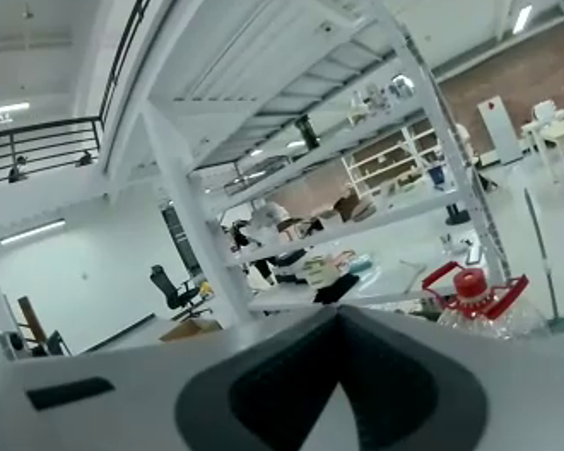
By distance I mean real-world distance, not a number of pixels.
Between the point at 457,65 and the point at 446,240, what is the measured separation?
16.213 ft

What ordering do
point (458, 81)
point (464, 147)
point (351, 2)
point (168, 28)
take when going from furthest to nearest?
1. point (458, 81)
2. point (351, 2)
3. point (168, 28)
4. point (464, 147)

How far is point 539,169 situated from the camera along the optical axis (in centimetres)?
284.4

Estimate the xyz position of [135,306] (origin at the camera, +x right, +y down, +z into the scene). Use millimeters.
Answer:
(-2990, 1683, 5125)

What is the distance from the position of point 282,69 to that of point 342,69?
204.5cm

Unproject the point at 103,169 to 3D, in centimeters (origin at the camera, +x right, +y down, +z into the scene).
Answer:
(-303.1, -82.3, 401.7)

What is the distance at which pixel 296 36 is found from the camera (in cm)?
236.3

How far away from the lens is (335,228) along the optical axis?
140.2 cm

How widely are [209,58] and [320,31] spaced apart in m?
1.26

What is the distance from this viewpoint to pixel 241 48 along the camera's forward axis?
2327 mm

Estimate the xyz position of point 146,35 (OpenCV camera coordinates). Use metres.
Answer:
(-1.182, -1.465, 1.700)

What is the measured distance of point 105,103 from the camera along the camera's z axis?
12.431ft

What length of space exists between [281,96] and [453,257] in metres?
1.39

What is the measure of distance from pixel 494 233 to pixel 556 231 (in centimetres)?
120.7

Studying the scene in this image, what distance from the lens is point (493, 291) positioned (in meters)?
0.39

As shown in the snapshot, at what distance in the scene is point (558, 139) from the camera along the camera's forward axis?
5.024 ft

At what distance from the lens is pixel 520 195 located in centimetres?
258.2

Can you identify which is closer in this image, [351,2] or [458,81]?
[351,2]

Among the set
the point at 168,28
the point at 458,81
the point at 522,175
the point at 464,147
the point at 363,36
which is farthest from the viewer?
the point at 458,81

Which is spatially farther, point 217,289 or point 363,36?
point 217,289

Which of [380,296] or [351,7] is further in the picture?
[351,7]

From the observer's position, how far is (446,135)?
0.82m

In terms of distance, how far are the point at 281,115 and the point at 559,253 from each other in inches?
97.15
